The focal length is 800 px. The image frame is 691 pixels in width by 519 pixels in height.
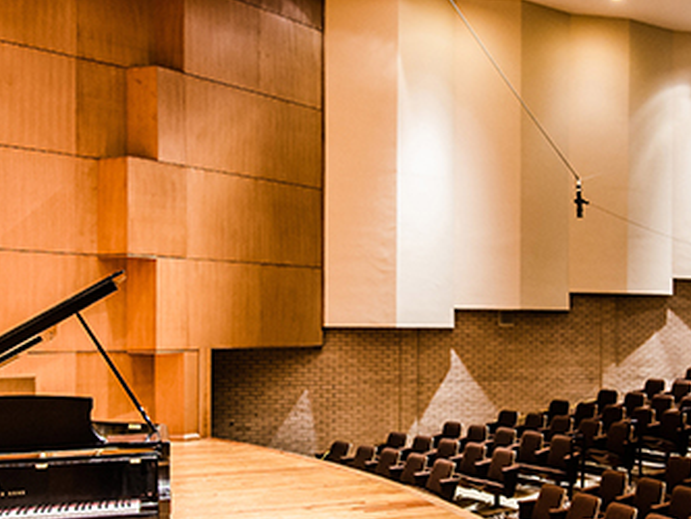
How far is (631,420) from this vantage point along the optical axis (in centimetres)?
679

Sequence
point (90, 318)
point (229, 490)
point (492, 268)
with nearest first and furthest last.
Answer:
point (229, 490) → point (90, 318) → point (492, 268)

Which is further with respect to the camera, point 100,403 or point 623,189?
point 623,189

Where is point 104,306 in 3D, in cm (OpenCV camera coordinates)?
(-206, 44, 717)

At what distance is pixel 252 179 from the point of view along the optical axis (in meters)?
7.76

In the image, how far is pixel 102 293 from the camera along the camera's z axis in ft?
9.80

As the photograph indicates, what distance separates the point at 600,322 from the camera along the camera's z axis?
9585mm

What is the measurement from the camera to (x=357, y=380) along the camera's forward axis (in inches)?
326

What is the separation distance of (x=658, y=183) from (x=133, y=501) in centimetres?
840

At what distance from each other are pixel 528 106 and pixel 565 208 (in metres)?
1.21

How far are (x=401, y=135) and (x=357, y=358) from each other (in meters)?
2.30

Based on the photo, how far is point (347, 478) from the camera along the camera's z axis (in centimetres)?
550

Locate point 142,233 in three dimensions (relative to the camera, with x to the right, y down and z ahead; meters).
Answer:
(-1.68, -0.19, 6.99)

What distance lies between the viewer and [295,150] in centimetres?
808

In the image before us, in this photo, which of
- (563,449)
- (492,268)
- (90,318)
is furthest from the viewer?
(492,268)

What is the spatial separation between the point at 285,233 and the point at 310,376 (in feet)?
4.84

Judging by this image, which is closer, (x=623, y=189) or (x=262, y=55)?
(x=262, y=55)

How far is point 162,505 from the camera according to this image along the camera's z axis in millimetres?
2726

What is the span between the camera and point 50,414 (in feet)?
9.96

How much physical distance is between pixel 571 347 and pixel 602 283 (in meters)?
0.86

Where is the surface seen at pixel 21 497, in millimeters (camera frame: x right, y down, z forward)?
(-1083, 810, 2735)

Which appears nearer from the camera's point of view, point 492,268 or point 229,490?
point 229,490

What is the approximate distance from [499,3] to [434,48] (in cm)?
115
